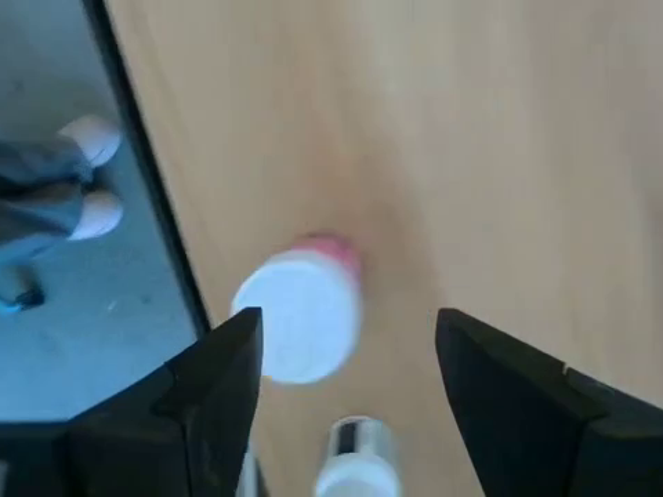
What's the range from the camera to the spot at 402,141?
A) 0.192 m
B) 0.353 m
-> A
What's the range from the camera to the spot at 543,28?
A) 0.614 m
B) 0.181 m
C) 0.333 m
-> B
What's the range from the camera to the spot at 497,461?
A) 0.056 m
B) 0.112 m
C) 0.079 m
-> C
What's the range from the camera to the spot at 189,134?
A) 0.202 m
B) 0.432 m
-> A
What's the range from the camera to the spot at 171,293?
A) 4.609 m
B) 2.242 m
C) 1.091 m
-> C
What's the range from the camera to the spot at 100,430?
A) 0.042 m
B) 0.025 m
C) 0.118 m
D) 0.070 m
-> A
